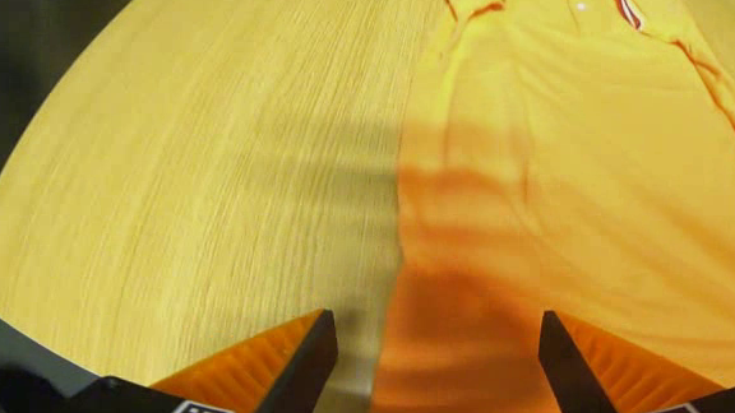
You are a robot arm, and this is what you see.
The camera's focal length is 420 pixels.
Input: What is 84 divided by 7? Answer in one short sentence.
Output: 84 divided by 7 is 12.
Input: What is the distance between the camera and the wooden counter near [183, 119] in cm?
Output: 27.8
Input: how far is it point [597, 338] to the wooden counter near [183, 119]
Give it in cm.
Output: 29.5
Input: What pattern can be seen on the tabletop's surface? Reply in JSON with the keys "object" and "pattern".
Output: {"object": "tabletop", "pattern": "fine wood-grain lines"}
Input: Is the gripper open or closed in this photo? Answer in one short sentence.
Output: The gripper is open.
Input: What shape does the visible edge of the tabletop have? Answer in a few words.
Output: Curved, like a round table
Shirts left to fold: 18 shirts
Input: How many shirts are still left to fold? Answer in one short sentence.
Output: There are 18 shirts left to fold.
